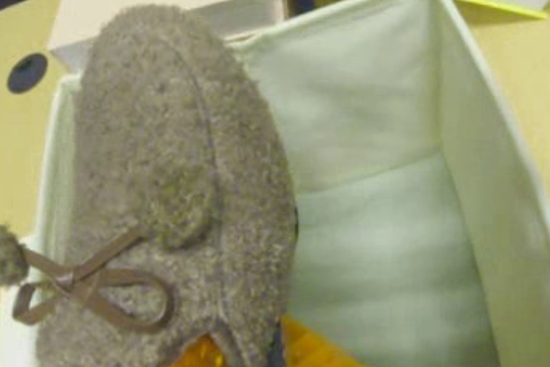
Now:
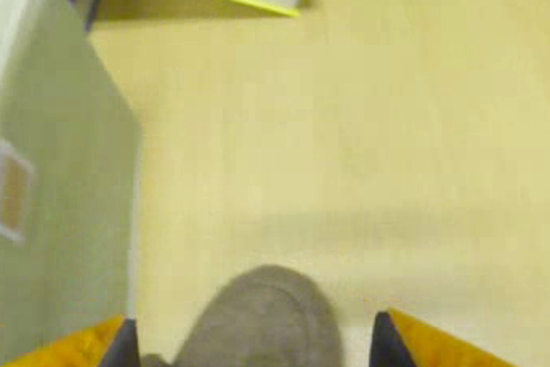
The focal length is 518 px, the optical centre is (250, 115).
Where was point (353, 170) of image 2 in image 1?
out of view
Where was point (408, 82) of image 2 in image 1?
out of view
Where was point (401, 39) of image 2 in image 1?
out of view
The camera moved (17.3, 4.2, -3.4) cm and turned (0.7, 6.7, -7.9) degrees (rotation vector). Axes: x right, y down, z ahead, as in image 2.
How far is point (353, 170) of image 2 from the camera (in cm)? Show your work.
Same point in image 1: out of view, so can't triangulate
Depth ≈ 32.4 cm
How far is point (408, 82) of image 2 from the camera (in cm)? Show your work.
Same point in image 1: out of view, so can't triangulate
Depth ≈ 36.3 cm
